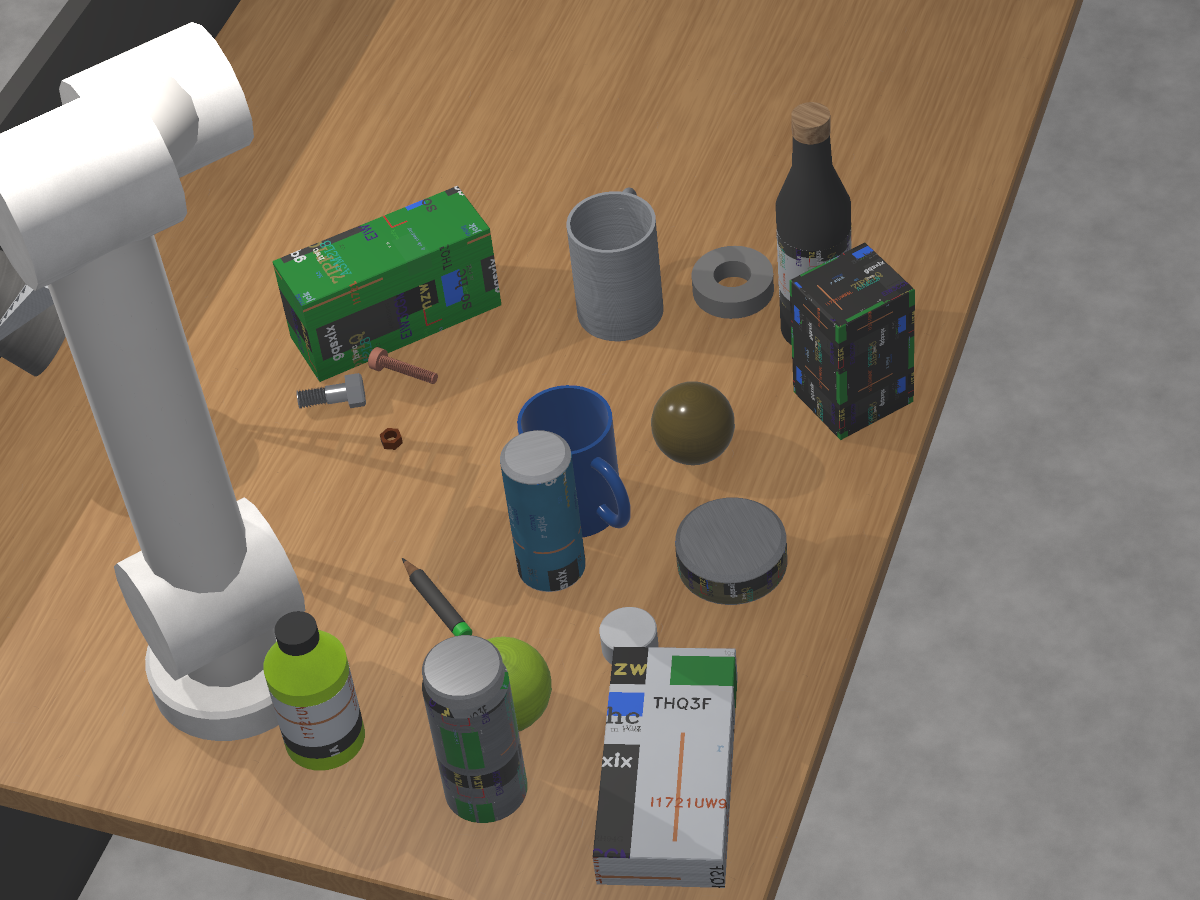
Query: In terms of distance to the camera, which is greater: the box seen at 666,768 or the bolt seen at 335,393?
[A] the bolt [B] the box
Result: [A]
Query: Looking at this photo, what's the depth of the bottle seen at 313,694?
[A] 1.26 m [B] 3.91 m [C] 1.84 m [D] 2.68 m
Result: [C]
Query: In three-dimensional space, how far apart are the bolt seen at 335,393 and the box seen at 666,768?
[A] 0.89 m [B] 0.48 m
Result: [B]
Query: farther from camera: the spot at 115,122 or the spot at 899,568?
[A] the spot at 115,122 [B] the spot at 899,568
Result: [B]
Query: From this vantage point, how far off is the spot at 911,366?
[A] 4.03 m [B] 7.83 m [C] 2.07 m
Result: [C]
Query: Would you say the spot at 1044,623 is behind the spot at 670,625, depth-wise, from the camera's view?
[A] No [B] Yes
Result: [B]
